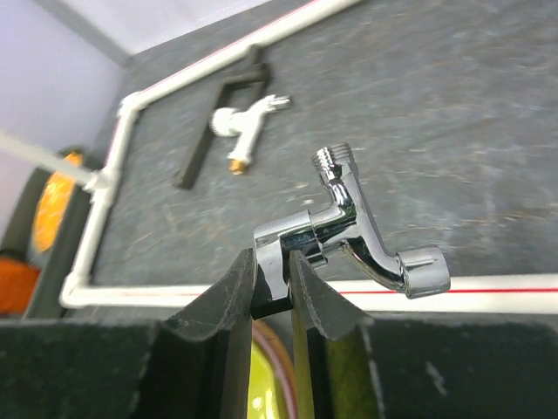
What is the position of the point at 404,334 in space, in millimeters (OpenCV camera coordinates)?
(13, 12, 33)

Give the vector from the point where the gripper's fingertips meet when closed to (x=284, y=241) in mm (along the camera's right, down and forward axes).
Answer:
(5, -7, 4)

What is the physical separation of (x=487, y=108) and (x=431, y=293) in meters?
0.23

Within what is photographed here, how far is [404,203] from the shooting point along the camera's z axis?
12.10 inches

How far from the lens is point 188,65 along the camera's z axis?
2.099ft

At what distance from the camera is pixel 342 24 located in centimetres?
44.0

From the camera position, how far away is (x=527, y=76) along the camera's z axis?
0.29 m

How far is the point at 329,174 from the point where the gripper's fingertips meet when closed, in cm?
4.7

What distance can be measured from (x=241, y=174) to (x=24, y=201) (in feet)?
1.85

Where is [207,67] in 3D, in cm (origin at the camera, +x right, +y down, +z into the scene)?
(-11.7, -23.6, 56.1)

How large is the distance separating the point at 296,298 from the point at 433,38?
36.4 cm

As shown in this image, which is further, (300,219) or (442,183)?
(442,183)

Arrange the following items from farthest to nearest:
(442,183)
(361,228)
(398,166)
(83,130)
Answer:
1. (83,130)
2. (398,166)
3. (442,183)
4. (361,228)

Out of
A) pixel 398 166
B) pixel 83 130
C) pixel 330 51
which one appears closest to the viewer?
pixel 398 166

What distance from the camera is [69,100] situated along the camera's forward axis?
0.79 meters

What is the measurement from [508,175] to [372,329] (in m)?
0.29

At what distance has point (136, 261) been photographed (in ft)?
1.66

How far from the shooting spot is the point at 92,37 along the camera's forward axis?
800mm

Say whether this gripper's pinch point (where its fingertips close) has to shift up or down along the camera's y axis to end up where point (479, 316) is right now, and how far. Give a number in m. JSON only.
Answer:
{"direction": "down", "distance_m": 0.055}

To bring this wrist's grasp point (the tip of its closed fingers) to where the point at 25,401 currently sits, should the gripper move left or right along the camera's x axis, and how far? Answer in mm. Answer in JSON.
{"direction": "left", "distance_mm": 20}

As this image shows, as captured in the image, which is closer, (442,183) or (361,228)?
(361,228)

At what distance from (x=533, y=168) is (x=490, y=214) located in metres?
0.05

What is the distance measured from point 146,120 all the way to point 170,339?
0.69 metres

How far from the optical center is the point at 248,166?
1.451 feet

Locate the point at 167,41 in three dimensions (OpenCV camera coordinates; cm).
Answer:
(-23.9, -36.8, 73.8)

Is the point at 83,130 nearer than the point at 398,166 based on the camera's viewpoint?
No

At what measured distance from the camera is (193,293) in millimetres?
381
